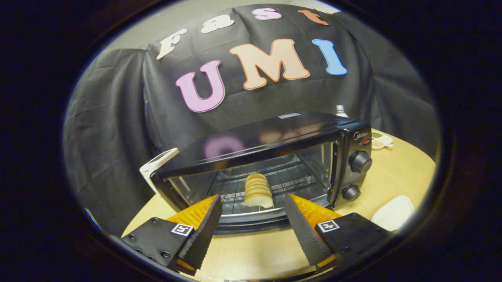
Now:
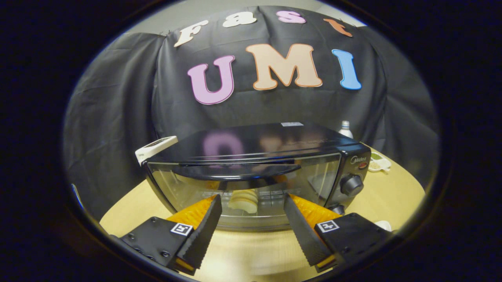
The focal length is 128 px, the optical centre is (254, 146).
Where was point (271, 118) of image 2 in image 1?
[267, 115]
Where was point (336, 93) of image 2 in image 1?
[324, 80]
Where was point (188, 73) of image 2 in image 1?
[176, 83]
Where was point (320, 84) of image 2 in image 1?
[307, 74]
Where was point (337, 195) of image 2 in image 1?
[349, 174]
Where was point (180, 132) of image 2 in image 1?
[180, 143]
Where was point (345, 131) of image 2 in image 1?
[341, 114]
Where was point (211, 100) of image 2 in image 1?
[204, 107]
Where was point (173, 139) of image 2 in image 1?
[174, 151]
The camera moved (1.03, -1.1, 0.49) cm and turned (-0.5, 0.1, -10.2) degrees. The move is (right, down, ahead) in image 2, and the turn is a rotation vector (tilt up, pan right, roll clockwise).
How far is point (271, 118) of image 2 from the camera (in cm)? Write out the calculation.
In image 1: (267, 115)
Lens distortion: too large to triangulate
Depth ≈ 62.6 cm
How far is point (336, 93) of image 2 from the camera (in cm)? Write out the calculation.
In image 1: (324, 80)
Lens distortion: too large to triangulate
Depth ≈ 51.4 cm
